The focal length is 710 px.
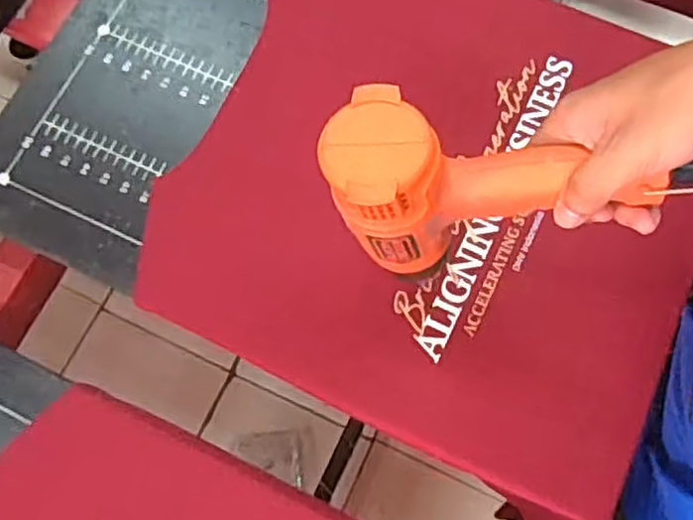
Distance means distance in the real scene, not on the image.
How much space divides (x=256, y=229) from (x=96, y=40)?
0.794 ft

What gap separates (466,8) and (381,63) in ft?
0.31

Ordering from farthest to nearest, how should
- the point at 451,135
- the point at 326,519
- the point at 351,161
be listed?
the point at 451,135, the point at 326,519, the point at 351,161

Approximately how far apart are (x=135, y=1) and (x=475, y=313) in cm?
42.4

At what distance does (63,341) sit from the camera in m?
1.39

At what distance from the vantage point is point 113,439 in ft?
1.85

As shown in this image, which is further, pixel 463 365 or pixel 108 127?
pixel 108 127

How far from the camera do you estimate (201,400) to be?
4.709ft

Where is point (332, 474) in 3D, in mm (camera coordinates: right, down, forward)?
(-22, 386, 1327)

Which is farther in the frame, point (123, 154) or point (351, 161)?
point (123, 154)

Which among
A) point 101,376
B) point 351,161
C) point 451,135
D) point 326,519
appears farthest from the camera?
point 101,376

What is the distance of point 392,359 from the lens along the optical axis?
1.839 ft

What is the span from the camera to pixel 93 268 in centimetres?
60.9

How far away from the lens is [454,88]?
2.019 feet

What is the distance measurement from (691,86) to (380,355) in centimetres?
31.8

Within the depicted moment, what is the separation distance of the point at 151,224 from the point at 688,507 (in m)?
0.46

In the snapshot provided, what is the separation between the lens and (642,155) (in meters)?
0.33

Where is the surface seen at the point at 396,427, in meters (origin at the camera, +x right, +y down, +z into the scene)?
(0.039, 0.126, 0.550)

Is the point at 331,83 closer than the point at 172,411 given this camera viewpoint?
Yes

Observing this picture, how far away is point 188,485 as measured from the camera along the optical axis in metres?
0.55

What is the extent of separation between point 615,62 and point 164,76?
1.334 ft

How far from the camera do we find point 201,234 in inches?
23.50

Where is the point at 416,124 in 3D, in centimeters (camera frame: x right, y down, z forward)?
(3.7, -7.1, 36.4)
